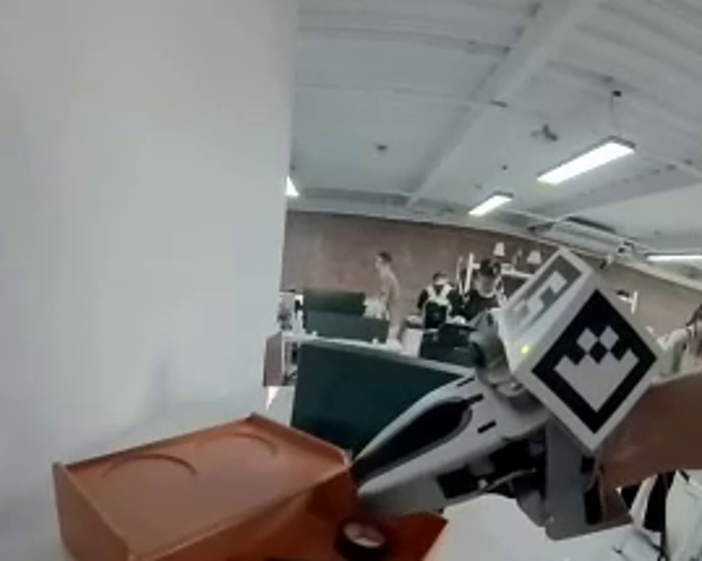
Question: Does point 489,241 appear closer to the camera than point 494,468 in this picture?
Answer: No.

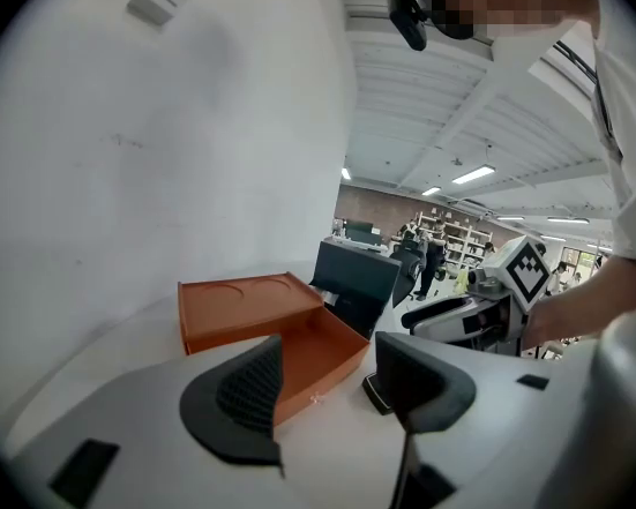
Question: Does point 368,357 appear closer to the camera than point 233,259 in this picture?
Answer: Yes.

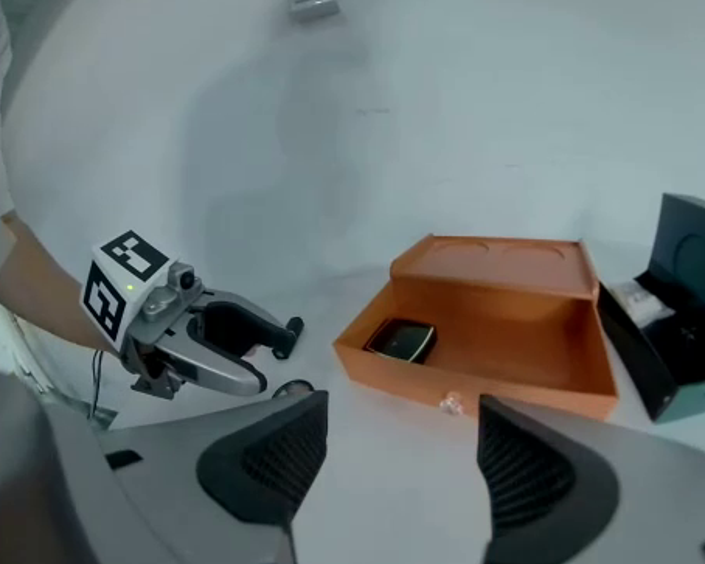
Question: Does point 283,381 appear closer to the camera than point 370,117 in this picture?
Answer: Yes.

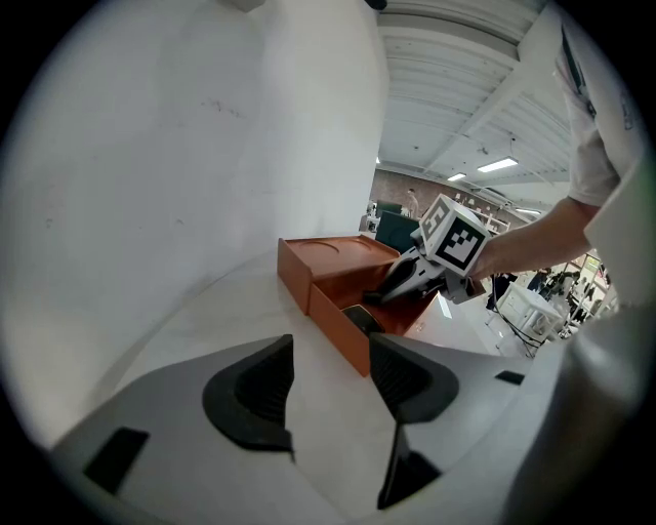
Question: Does point 400,207 appear closer to the camera than point 207,272 in this picture?
Answer: No.

